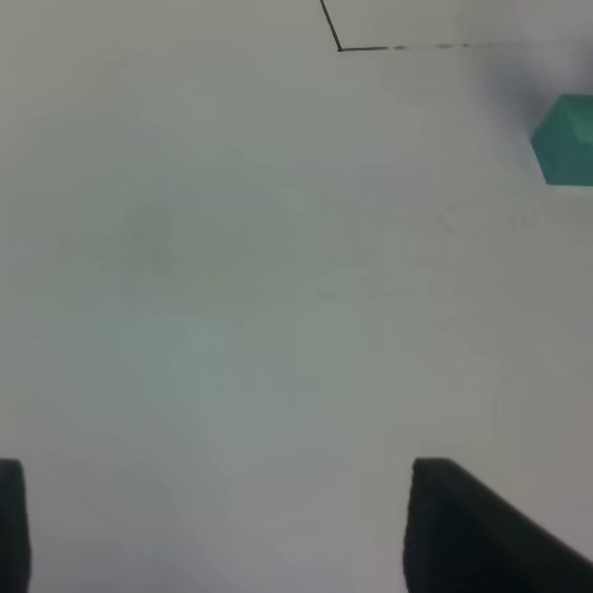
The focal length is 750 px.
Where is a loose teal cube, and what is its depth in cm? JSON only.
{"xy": [566, 138], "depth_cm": 44.7}
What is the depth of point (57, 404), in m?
0.370
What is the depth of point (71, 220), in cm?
43.0
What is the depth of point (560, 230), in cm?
45.3
